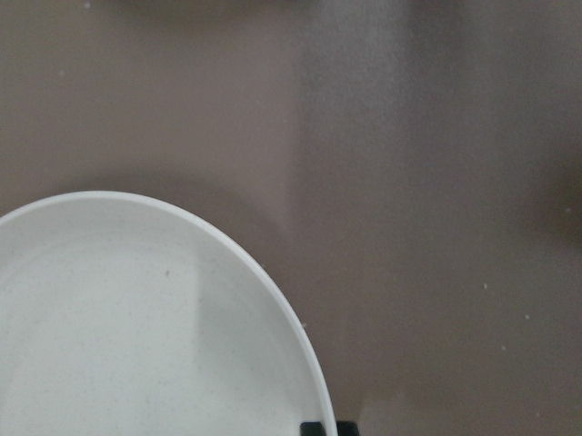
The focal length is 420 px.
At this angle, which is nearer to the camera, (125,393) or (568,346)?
(568,346)

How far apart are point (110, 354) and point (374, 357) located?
122 millimetres

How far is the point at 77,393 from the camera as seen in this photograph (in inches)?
7.80

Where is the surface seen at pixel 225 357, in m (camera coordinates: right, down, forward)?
(-0.030, 0.063, 0.188)

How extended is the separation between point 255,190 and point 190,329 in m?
0.070

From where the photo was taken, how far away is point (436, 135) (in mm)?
186

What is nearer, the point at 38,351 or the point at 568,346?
the point at 568,346

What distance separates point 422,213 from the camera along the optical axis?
183 mm

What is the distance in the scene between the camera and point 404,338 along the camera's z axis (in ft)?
0.585

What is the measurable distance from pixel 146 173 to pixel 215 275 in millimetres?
66

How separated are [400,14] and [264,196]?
4.17 inches

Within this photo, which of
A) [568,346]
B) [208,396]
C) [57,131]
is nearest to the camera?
[568,346]

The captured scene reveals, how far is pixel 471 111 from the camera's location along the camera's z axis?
18.4 centimetres

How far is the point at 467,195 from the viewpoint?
0.180 meters

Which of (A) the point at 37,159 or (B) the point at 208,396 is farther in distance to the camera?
(A) the point at 37,159

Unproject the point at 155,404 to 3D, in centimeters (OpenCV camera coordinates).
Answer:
(-6.2, 8.6, 19.1)

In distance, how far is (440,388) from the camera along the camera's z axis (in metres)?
0.173

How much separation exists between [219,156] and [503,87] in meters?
0.132

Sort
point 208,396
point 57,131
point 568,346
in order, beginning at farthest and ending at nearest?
point 57,131 > point 208,396 > point 568,346

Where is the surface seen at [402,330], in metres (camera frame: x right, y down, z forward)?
(0.047, 0.048, 0.179)

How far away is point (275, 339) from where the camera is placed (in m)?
0.181

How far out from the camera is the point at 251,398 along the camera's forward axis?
7.22 inches

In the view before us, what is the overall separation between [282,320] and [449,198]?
0.089 metres
